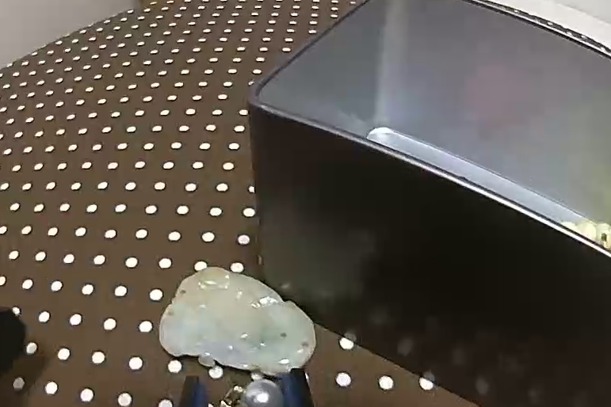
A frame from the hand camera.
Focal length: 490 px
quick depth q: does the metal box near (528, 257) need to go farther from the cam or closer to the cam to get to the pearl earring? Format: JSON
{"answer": "farther"}
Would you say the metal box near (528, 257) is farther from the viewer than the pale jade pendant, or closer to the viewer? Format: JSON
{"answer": "closer"}
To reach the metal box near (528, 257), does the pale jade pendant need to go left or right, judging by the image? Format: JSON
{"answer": "right"}
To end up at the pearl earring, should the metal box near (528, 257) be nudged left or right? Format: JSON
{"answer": "left"}
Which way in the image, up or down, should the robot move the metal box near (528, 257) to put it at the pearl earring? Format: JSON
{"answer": "down"}
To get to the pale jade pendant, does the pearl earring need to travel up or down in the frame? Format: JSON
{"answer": "up"}
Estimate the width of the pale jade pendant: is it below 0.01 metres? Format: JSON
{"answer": false}
